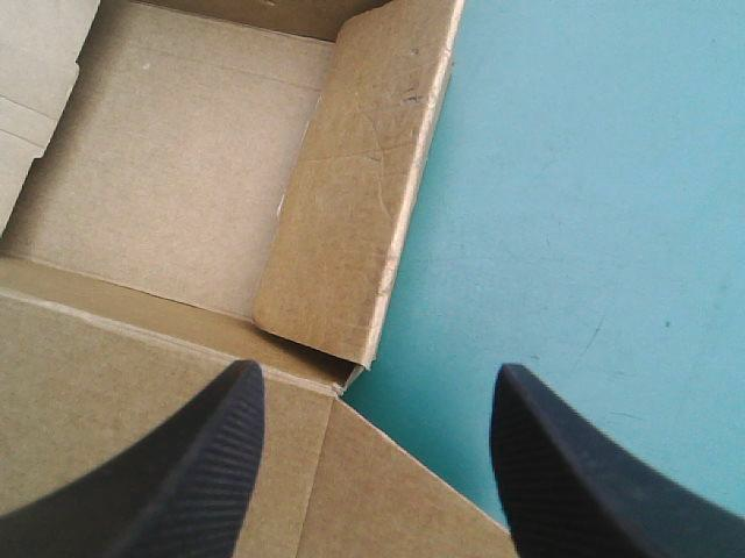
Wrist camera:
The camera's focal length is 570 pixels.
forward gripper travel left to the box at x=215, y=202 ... 22.7 cm
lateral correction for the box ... left
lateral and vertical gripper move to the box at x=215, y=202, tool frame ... 9.4 cm left; 2.0 cm down
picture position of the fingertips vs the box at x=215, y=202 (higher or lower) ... lower
